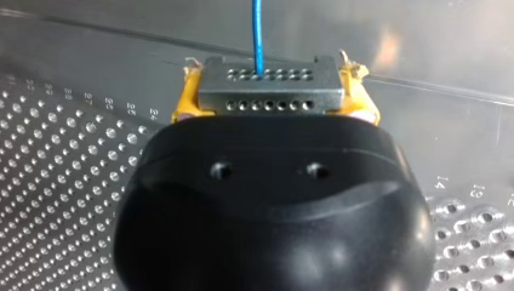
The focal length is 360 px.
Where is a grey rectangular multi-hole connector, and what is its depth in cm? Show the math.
Location: (297, 87)
Opposite edges: (200, 86), (341, 85)
Size in the image = sqrt((341 - 200)^2 + (86 - 85)^2) = 141 px
True size ≈ 4.6 cm
Depth = focal length * true size / size in the image = 360 * 4.6 / 141 = 11.7 cm
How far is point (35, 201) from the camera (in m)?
0.362
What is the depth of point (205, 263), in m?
0.068
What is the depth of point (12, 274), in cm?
43.3
